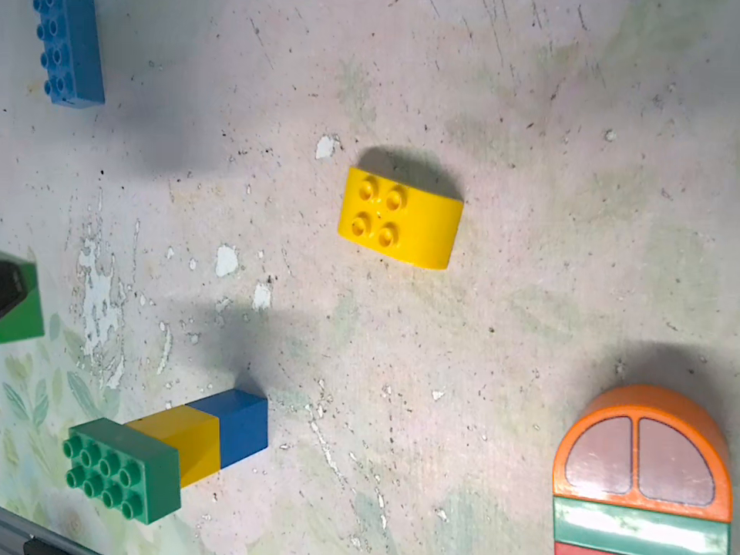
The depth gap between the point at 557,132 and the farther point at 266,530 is 4.8 inches.
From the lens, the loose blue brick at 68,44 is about 15.1 inches away.
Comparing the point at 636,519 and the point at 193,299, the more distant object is the point at 193,299.
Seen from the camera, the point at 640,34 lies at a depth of 8.0 inches.
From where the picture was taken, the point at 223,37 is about 13.0 inches away.
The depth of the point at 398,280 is 10.7 inches.
